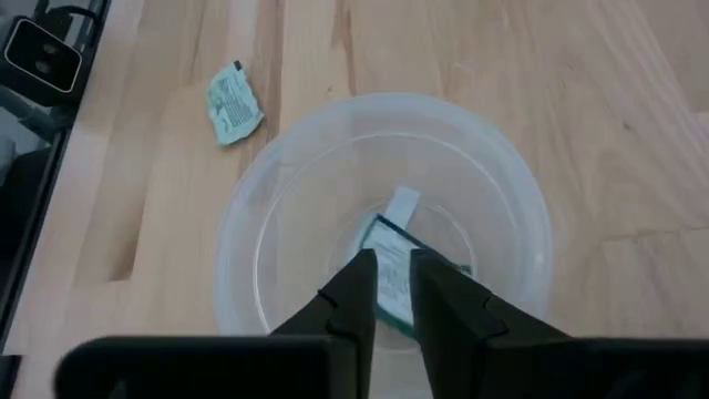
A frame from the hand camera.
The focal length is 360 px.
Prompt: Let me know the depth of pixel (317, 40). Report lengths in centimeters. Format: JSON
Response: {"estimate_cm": 22}

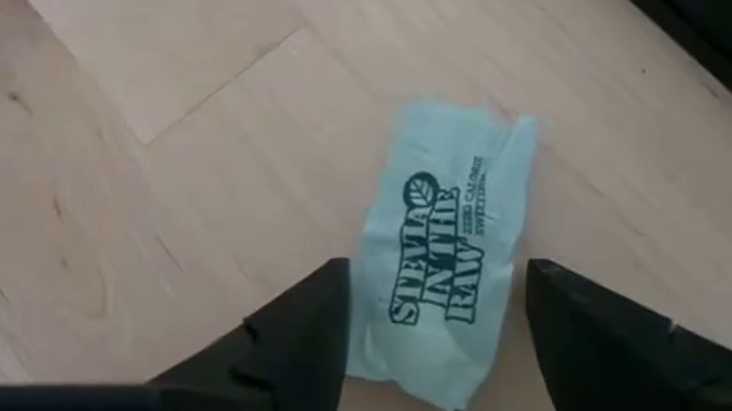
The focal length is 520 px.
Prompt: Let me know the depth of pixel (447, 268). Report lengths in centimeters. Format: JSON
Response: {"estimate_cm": 10}

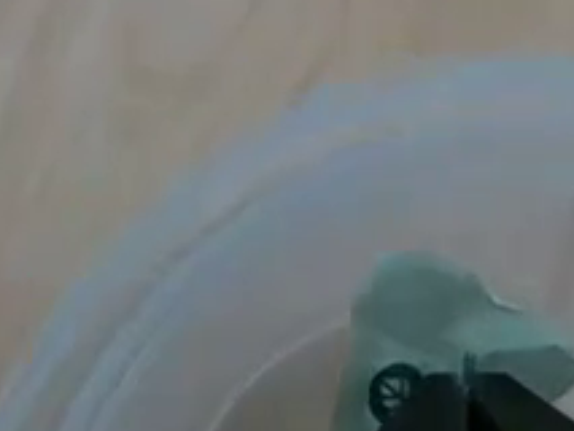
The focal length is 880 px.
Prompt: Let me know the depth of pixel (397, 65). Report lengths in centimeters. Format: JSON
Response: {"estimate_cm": 14}

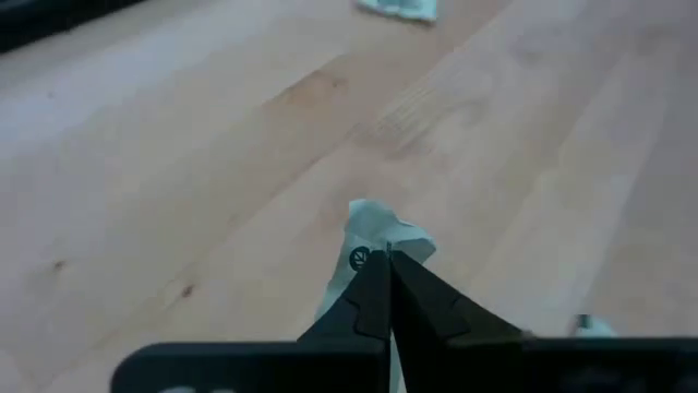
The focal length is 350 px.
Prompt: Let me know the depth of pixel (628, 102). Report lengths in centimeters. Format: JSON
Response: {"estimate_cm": 25}

